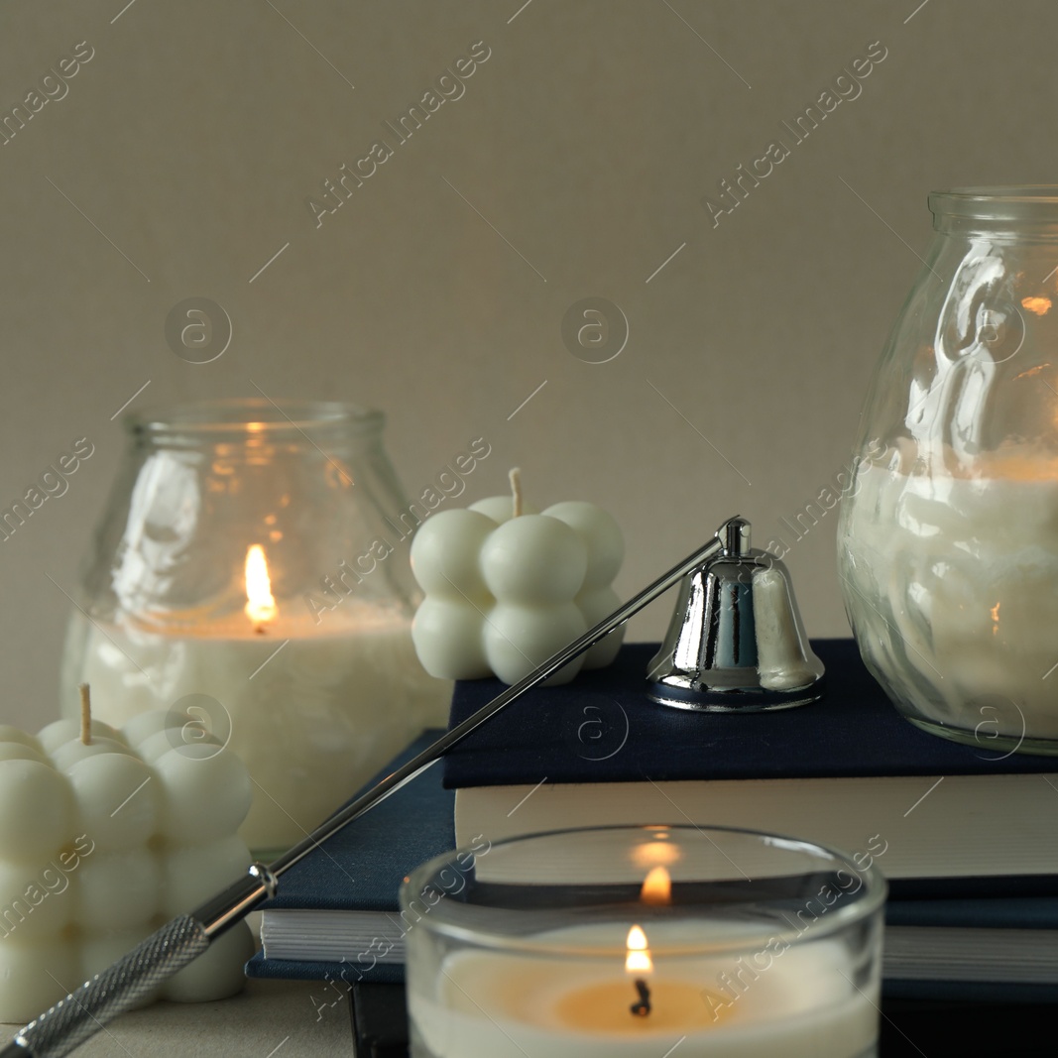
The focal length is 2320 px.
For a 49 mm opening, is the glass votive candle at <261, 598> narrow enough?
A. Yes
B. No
B
